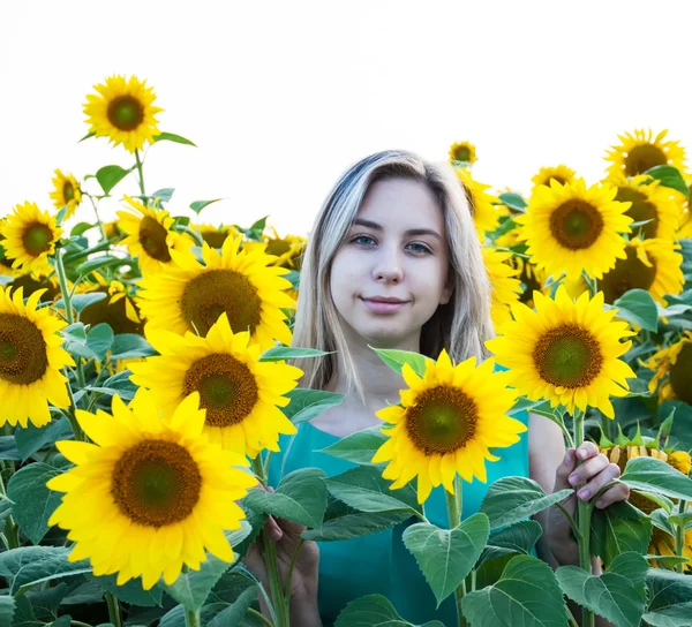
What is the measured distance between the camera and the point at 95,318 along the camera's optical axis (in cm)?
302

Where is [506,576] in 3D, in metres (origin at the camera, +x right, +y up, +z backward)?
(0.22, -0.36, -1.31)

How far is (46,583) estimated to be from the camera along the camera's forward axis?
2.04m

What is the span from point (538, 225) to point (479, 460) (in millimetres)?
1538

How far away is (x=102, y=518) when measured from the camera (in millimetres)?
1091

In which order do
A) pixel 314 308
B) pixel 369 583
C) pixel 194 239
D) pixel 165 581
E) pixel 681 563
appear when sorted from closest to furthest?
pixel 165 581, pixel 681 563, pixel 369 583, pixel 314 308, pixel 194 239

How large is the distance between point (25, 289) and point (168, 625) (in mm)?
2130

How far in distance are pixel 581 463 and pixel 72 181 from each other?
9.14 ft

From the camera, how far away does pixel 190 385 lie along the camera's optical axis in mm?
1255

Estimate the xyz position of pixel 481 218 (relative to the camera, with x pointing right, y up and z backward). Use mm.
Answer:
(460, 323, -3252)

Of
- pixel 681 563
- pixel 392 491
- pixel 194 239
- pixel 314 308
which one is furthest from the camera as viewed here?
pixel 194 239

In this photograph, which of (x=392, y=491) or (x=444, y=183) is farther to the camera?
(x=444, y=183)

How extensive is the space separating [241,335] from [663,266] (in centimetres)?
227

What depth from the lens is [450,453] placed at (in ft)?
4.11

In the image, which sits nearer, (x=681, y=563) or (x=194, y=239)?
(x=681, y=563)

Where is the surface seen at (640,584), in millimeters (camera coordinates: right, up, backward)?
(418, -385, -1359)

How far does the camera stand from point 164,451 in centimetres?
107

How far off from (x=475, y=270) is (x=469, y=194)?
0.90 m

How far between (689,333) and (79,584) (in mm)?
1903

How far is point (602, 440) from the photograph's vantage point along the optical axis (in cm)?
183

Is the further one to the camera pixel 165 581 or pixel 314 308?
pixel 314 308

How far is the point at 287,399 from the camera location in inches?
49.0

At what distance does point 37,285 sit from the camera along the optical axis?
130 inches
